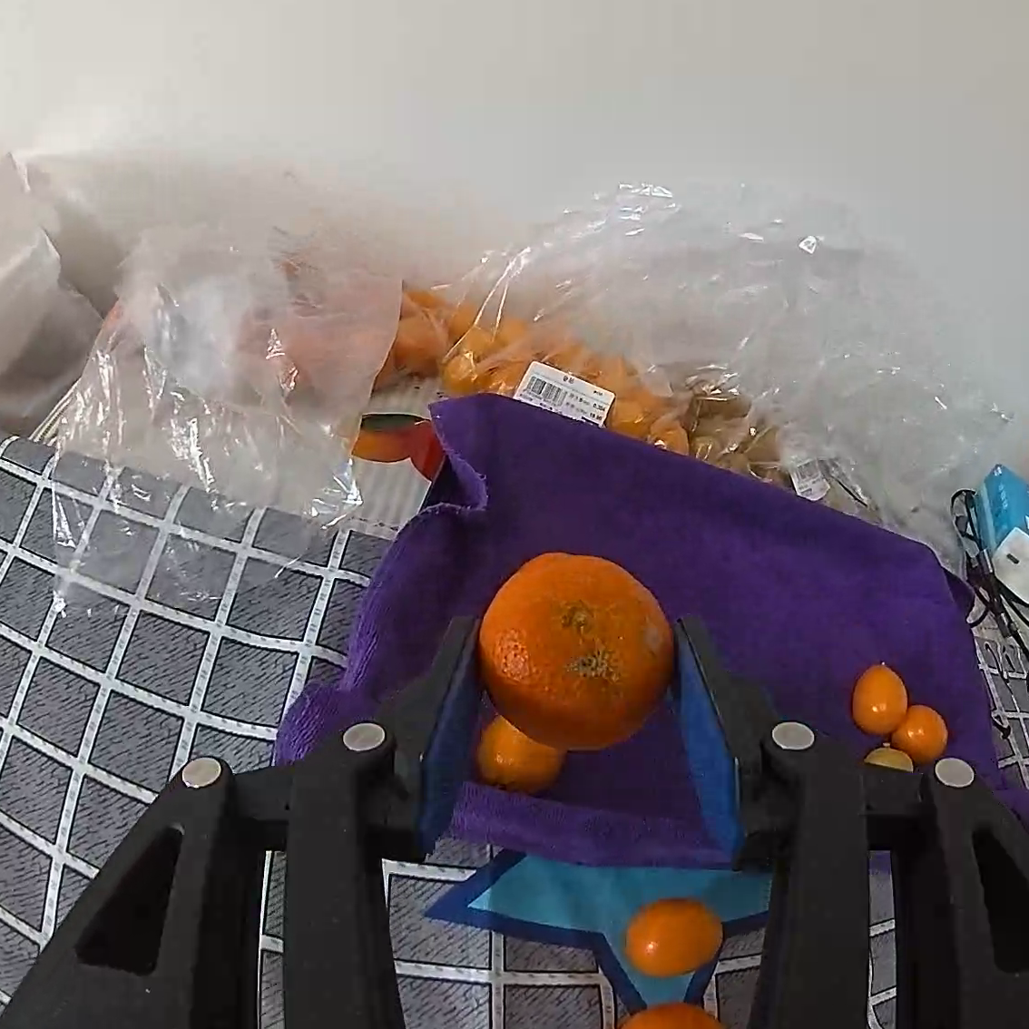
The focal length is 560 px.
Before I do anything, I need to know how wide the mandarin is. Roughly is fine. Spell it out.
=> four centimetres
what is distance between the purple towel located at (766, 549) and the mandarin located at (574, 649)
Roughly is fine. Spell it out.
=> twenty-six centimetres
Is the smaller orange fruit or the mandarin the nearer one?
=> the mandarin
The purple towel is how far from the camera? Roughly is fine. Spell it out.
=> thirty-three centimetres
